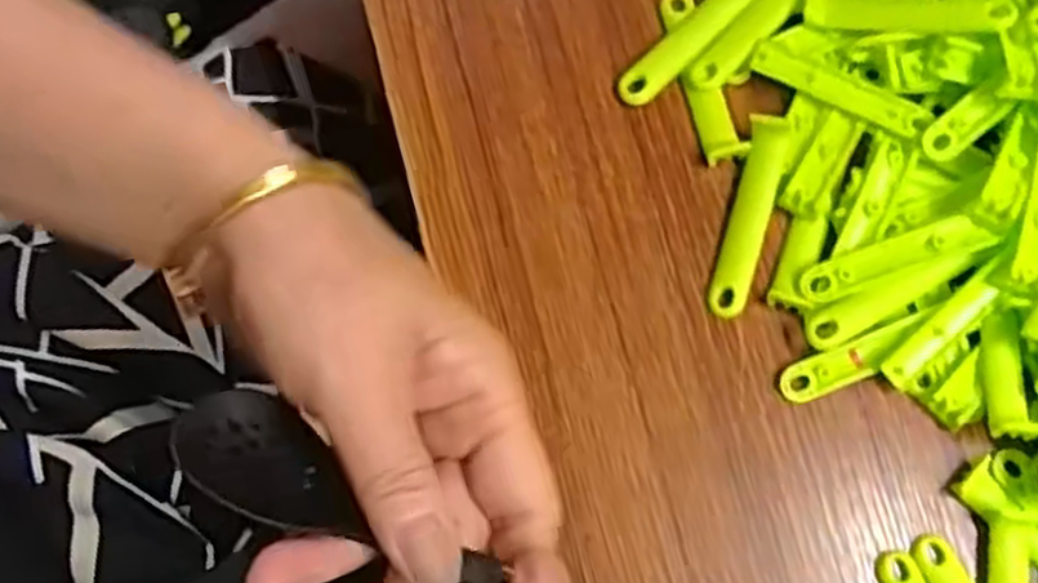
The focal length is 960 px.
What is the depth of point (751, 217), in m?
0.357
